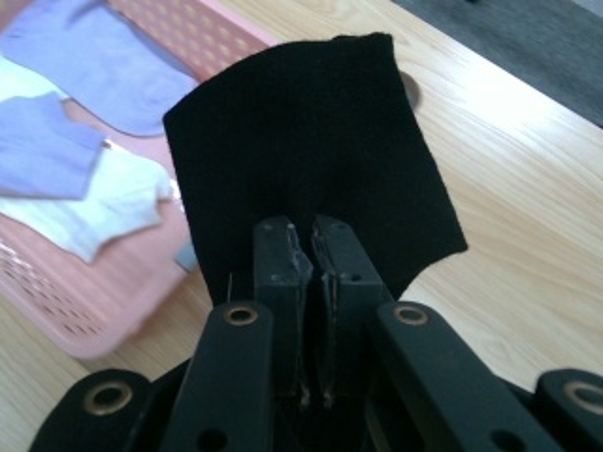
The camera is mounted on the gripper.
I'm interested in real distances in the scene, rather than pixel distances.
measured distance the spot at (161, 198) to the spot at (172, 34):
0.13m
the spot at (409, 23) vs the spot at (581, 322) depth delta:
0.07m
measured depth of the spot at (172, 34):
0.31m
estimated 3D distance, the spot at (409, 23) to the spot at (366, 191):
0.32m
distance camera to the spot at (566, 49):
1.21m
